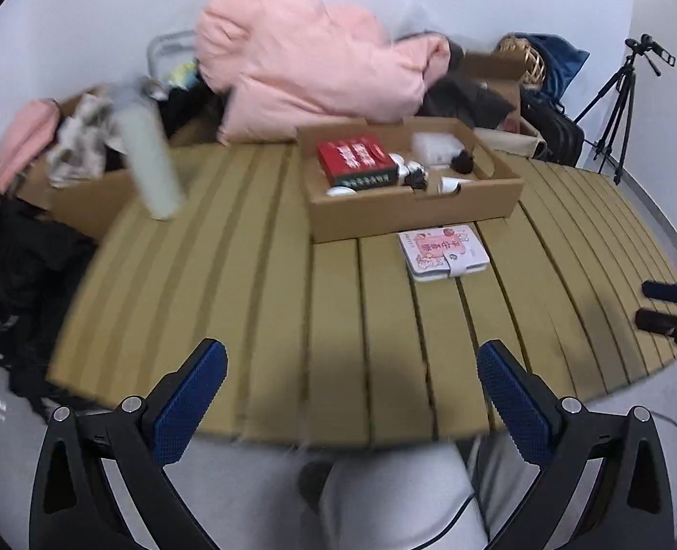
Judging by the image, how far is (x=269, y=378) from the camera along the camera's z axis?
264mm

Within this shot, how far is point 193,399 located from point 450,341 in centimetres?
26.3

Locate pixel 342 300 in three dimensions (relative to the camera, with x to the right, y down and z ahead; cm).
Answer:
(0.4, 2.7, 31.9)

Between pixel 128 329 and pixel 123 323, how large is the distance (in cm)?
1.2

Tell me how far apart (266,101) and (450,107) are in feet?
1.28

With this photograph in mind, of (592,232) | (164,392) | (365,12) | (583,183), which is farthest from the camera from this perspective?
(365,12)

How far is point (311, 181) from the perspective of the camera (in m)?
0.45

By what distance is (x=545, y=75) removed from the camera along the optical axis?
669 mm

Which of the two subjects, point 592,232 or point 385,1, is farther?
point 385,1

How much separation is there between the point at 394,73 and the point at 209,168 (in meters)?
0.38

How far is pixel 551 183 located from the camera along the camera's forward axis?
48.4 cm

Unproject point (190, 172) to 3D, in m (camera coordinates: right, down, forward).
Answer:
(-0.276, -0.184, 0.478)

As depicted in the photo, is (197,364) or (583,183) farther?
(583,183)

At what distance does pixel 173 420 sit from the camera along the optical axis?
2.67 inches

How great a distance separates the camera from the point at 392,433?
23.3 centimetres

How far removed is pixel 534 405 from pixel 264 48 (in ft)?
1.93

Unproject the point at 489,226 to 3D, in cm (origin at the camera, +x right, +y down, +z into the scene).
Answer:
(22.2, -7.0, 39.3)

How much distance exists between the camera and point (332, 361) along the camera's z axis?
0.907 feet

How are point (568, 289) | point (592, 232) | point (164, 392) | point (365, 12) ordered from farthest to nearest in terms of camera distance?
point (365, 12), point (592, 232), point (568, 289), point (164, 392)

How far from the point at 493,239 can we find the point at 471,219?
0.04 meters

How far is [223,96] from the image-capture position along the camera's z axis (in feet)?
1.94

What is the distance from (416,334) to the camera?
0.29 m

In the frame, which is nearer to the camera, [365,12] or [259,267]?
[259,267]
